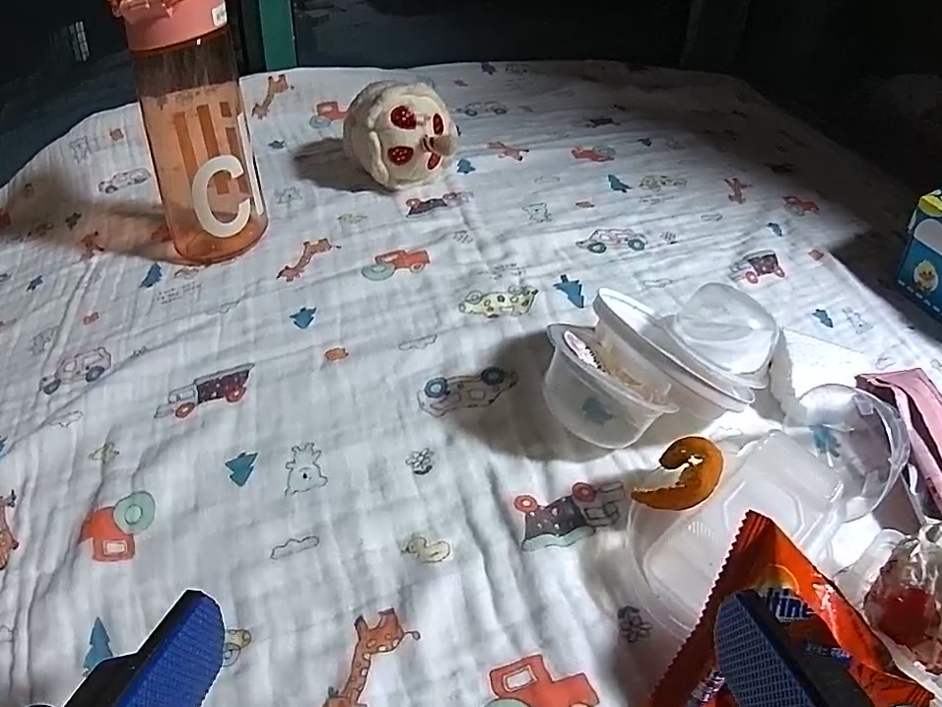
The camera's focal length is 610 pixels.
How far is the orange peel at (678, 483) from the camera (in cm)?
24.1
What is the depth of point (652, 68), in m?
0.677
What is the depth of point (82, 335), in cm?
34.5
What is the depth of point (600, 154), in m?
0.511
